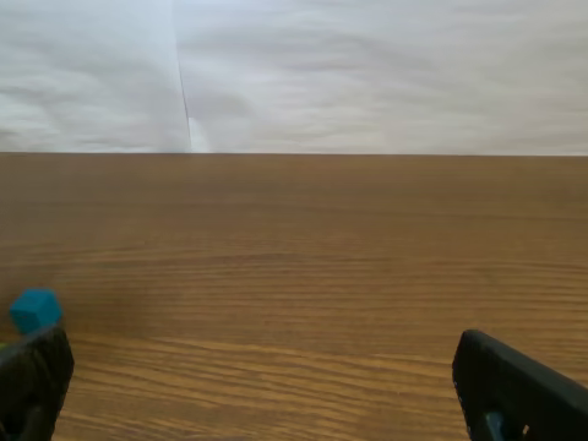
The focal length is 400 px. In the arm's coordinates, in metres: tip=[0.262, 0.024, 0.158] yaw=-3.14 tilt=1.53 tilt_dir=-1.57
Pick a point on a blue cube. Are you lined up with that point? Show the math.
Blue cube: at (34, 310)
Going straight down, the gripper lands: below the image
Gap right in the image ≈ -0.198 m
Gap up in the image ≈ 0.174 m
Image right, in the arm's axes = (cos(yaw), sin(yaw)) = (cos(-3.14), sin(-3.14)) = (-1.000, -0.002)
Image up, in the arm's axes = (-sin(yaw), cos(yaw)) = (0.002, -1.000)
Move = gap right * image right + gap up * image up = -0.198 * (-1.000, -0.002) + 0.174 * (0.002, -1.000) = (0.198, -0.174) m
Goal = tip + move = (0.262, 0.024) + (0.198, -0.174) = (0.460, -0.150) m
Distance to move = sqrt(0.198^2 + (-0.174)^2) = 0.264 m
Lined up (within 0.02 m)? 0.264 >= 0.02, so no
